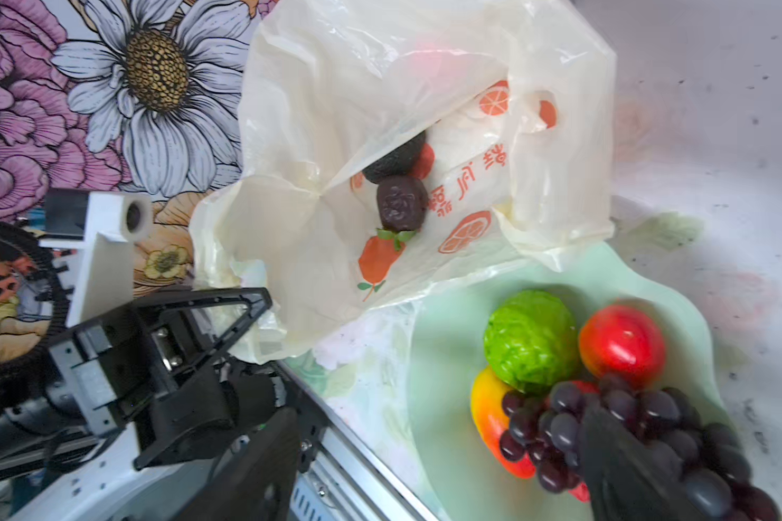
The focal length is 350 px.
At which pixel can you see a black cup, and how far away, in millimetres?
There isn't a black cup in this view.
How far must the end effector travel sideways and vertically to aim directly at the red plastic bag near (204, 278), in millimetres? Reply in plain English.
I can't answer that: there isn't a red plastic bag in the photo.
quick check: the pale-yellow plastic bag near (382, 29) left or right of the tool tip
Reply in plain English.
Left, no doubt.
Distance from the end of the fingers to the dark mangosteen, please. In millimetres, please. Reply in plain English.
Distance is 272 mm.
